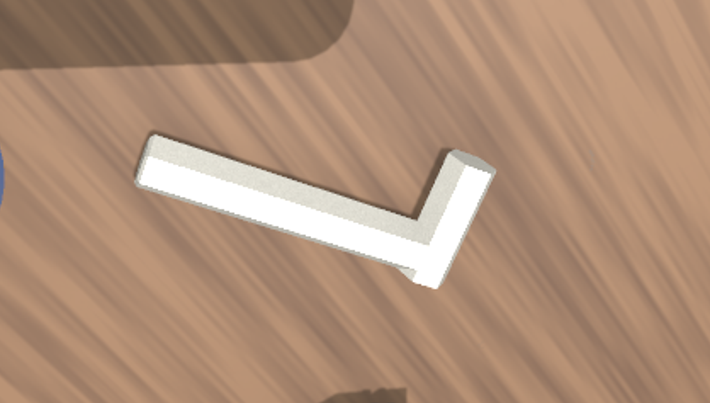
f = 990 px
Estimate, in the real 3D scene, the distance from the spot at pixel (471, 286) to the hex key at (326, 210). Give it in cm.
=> I get 2.5 centimetres.
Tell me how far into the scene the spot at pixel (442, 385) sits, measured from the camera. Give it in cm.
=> 13.8 centimetres, roughly.
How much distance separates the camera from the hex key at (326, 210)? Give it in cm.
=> Depth: 11.9 centimetres.
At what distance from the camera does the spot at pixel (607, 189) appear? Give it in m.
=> Roughly 0.130 metres from the viewpoint.
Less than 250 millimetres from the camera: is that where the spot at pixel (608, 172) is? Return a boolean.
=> true
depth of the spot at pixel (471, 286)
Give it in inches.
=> Maybe 5.2 inches.
